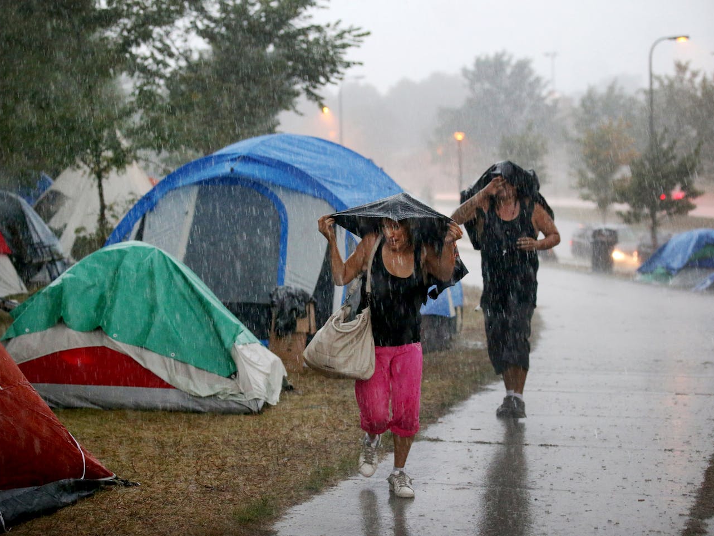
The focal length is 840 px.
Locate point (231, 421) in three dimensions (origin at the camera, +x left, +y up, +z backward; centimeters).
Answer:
(99, -121, -667)

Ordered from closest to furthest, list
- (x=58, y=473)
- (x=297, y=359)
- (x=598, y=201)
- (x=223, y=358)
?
(x=58, y=473)
(x=223, y=358)
(x=297, y=359)
(x=598, y=201)

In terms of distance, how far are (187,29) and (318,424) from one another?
49.7 feet

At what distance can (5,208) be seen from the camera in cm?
1657

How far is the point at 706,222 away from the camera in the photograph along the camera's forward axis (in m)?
42.5

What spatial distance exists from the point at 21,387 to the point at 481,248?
361 centimetres

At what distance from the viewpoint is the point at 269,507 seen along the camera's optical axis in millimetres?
4659

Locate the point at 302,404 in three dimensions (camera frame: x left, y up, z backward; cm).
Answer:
(48, -119, -735)

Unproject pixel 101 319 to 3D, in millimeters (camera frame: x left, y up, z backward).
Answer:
(2110, -424, -6948)

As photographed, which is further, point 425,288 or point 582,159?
point 582,159

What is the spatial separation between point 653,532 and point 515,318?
256 centimetres

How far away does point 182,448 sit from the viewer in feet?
19.3

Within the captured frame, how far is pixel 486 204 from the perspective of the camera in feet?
21.5

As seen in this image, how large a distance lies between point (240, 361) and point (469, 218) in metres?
2.22

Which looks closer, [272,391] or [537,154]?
[272,391]

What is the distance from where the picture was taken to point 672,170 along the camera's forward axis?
970 inches

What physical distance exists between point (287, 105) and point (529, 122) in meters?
30.8

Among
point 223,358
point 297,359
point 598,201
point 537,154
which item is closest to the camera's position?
point 223,358

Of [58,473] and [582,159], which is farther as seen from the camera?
[582,159]

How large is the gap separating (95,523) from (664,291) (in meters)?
16.0

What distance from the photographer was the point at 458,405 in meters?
7.29

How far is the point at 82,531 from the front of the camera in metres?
4.23

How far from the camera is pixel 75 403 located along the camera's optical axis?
702 centimetres
